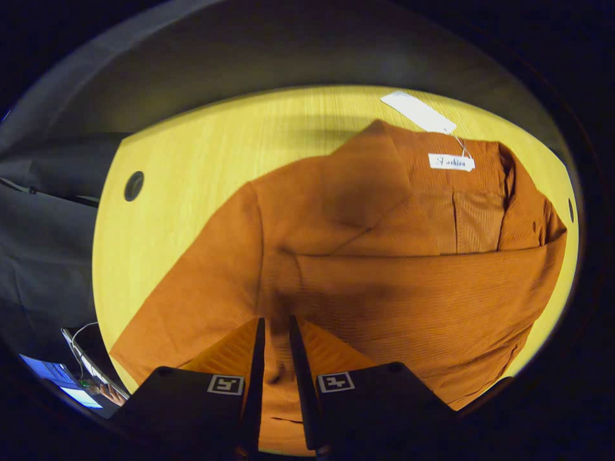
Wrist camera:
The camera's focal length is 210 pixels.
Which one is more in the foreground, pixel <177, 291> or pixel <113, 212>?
pixel <177, 291>
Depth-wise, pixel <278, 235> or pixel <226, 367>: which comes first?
pixel <226, 367>
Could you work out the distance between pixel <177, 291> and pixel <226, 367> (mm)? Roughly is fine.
165 mm
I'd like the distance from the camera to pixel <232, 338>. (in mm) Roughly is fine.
102 mm
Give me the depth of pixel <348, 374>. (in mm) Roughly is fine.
65 mm
